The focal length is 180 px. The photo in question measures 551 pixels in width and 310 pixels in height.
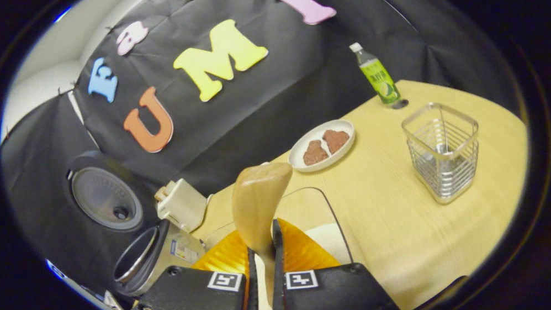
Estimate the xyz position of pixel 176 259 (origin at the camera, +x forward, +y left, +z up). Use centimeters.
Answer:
(21.9, 16.7, -20.8)

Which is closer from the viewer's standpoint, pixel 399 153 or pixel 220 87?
pixel 399 153

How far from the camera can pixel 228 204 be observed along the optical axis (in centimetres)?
56.5

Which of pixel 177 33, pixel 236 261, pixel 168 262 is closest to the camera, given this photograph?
pixel 236 261

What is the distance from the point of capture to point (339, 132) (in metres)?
0.47

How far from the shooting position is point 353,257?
7.19 inches

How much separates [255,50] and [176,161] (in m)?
0.69

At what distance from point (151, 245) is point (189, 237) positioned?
11.2 cm

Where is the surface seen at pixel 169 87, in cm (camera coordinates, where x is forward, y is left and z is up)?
(65.1, 47.9, 35.7)

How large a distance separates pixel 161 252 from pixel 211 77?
723mm

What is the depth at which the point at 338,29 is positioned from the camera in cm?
51.5

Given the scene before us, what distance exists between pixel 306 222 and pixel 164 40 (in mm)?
1012

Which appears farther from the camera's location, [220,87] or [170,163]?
[170,163]

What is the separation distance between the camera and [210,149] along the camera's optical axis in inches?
29.77

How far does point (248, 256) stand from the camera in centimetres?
8.9

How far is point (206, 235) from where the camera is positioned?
452 millimetres

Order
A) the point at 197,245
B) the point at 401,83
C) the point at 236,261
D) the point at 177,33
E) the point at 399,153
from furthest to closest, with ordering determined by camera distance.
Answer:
1. the point at 177,33
2. the point at 401,83
3. the point at 197,245
4. the point at 399,153
5. the point at 236,261

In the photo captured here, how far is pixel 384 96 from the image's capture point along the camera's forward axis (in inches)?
15.37

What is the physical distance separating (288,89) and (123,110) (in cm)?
87.0

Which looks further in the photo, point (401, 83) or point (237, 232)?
point (401, 83)

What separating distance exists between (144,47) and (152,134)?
55.1 cm

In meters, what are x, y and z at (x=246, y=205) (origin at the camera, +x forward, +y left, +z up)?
(0.092, 0.015, -0.031)

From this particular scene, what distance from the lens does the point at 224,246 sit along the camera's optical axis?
97mm
